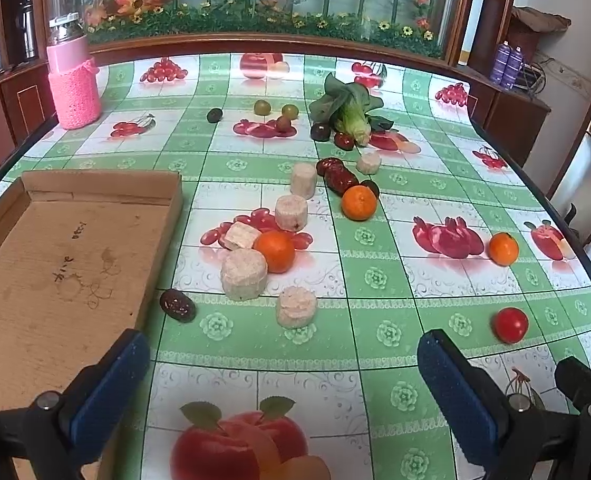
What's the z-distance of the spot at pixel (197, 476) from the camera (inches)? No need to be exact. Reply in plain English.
The z-distance from the camera to the spot at pixel (197, 476) is 5 in.
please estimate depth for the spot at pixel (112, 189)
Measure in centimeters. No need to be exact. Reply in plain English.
The camera sees the spot at pixel (112, 189) at a depth of 28 cm.
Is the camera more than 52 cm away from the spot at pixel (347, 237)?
No
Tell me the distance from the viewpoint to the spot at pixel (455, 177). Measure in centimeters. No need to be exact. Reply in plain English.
The spot at pixel (455, 177) is at a depth of 40 cm.
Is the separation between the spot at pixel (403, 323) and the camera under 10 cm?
No
